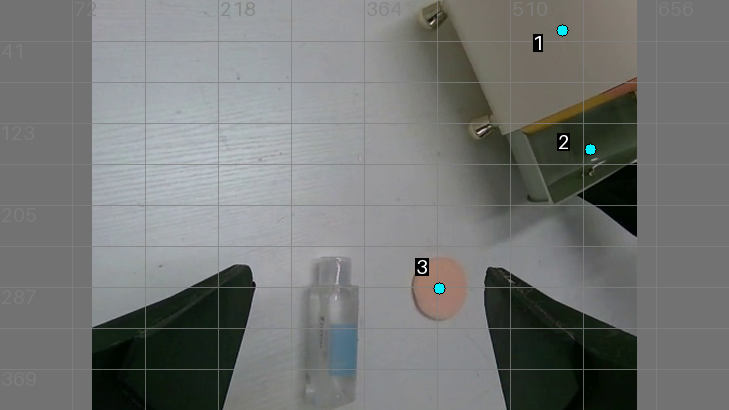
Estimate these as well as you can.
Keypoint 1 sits twenty-five centimetres from the gripper's fingertips.
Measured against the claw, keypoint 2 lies right.
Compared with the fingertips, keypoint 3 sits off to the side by six centimetres right.
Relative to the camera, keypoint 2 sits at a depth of fifty centimetres.
